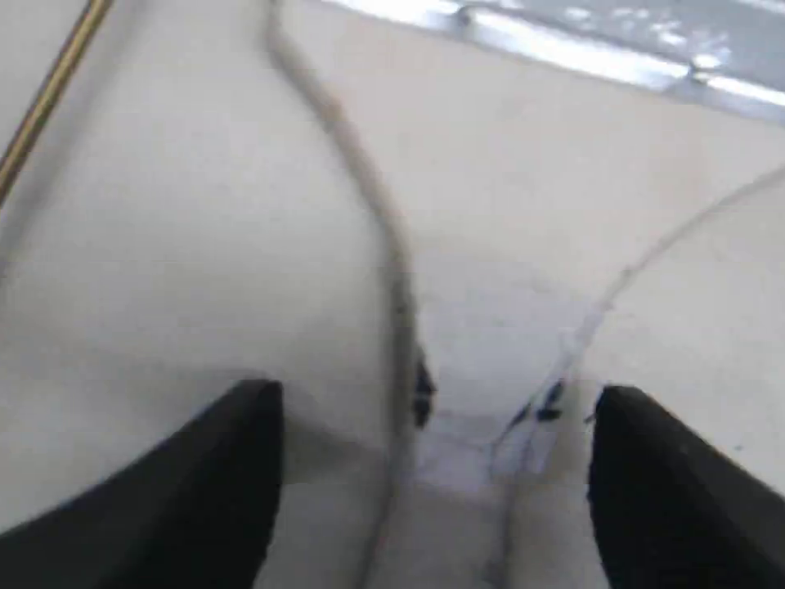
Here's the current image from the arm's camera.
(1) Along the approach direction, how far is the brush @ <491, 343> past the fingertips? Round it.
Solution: 0.01m
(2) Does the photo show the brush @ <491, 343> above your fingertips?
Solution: yes
